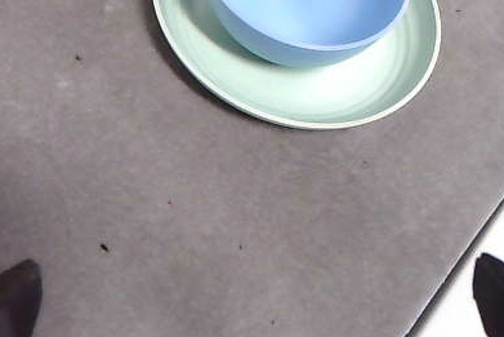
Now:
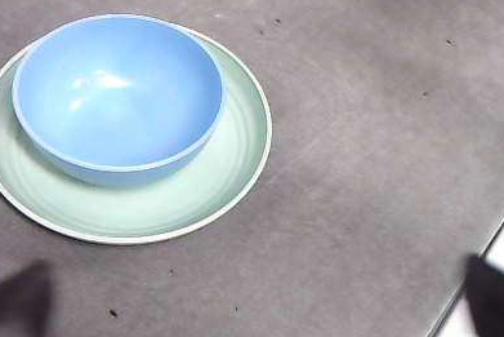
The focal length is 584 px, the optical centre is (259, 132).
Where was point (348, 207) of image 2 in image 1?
[366, 138]
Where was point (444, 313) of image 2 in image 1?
[458, 260]
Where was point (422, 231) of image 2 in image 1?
[444, 169]
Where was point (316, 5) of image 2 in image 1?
out of view
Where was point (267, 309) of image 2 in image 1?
[274, 249]
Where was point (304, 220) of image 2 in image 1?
[318, 151]
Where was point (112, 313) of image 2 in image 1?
[104, 247]
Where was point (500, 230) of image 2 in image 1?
out of view
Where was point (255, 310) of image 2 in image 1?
[261, 250]
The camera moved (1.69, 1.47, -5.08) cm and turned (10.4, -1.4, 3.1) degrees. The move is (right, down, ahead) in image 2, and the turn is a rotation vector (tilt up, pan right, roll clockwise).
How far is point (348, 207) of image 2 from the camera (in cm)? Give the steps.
In image 1: (366, 138)
Lens distortion: small
Corrected for the turn = (366, 138) rotated by (-10.4, 1.4, -3.1) degrees = (386, 239)
Parallax in x = 386 - 348 = 38 px
Pixels from centre = 386 - 259 = 127 px
Depth = (focal length · move right - pixels from centre · move ahead) / parallax = (584 · 1.69 - 127 · (-5.08)) / 38 = (986.96 - (-645.16)) / 38 = 1632.12 / 38 = 43.0 cm
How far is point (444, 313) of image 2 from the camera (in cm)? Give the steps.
In image 1: (458, 260)
Lens distortion: small
Corrected for the turn = (458, 260) rotated by (-10.4, 1.4, -3.1) degrees = (496, 366)
Parallax in y = 366 - 313 = 53 px
Pixels from centre = 366 - 132 = 234 px
Depth = (focal length · move down - pixels from centre · move ahead) / parallax = (584 · 1.47 - 234 · (-5.08)) / 53 = (858.48 - (-1188.72)) / 53 = 2047.2 / 53 = 38.6 cm
